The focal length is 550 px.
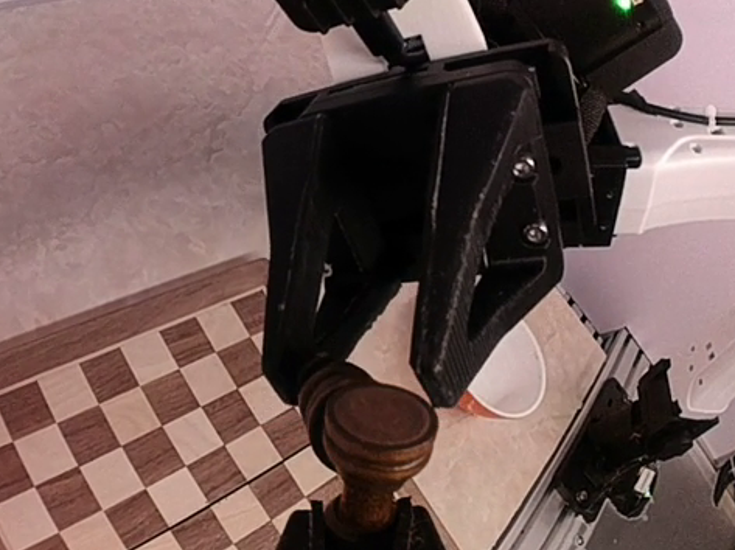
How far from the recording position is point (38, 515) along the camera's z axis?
0.255m

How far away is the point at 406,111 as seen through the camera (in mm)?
145

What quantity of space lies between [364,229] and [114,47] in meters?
0.476

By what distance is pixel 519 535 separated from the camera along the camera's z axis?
1.503 ft

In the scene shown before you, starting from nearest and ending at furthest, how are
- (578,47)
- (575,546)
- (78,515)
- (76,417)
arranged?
(578,47)
(78,515)
(76,417)
(575,546)

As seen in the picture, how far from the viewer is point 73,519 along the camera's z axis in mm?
265

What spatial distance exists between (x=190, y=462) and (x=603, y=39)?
0.323 m

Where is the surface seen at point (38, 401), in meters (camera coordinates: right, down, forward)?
(-0.200, 0.079, 0.288)

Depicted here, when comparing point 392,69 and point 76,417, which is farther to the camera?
point 76,417

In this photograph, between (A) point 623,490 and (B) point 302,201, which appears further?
(A) point 623,490

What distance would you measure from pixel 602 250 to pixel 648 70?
0.561 meters

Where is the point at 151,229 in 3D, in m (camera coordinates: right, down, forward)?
(-0.175, -0.037, 0.420)

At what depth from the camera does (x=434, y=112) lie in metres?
0.142

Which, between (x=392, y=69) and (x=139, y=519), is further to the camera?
(x=139, y=519)

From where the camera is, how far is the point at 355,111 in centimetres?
14.9

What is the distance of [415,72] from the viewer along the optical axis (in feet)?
0.505

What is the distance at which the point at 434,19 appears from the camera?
15.1 cm

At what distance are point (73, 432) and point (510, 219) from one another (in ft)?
0.930

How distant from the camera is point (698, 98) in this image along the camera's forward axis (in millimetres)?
547

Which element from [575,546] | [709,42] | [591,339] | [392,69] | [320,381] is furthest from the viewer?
[591,339]

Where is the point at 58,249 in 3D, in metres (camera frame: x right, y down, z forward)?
(-0.231, -0.018, 0.367)

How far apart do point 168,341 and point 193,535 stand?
0.432ft

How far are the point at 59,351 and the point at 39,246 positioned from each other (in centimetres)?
9.9
